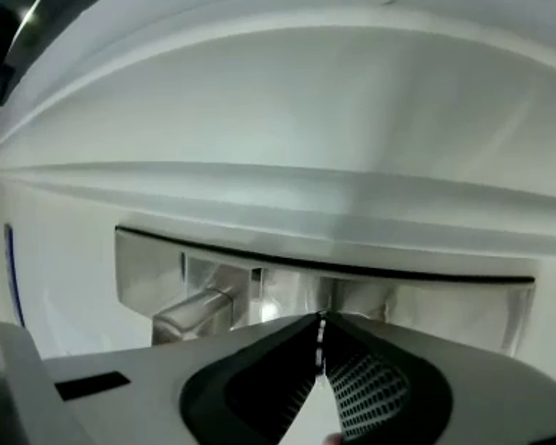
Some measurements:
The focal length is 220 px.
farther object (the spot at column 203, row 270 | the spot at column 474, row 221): The spot at column 203, row 270.
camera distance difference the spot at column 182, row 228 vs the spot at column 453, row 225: 8 cm.
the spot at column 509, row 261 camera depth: 8 cm.
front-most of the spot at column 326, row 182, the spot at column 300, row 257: The spot at column 326, row 182.
